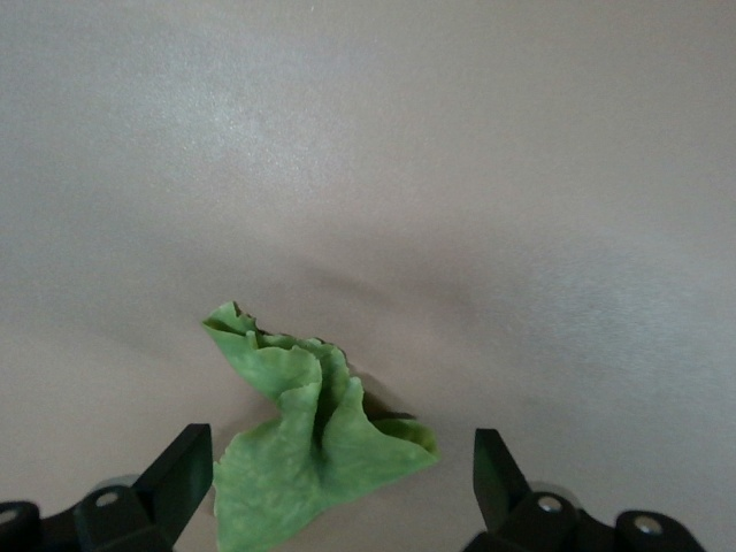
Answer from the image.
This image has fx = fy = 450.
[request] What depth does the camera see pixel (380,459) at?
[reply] Approx. 7.5 inches
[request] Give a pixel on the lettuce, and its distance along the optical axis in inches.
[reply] (311,443), 7.9 inches
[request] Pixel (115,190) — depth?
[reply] Approx. 7.8 inches
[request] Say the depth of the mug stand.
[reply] Not in frame
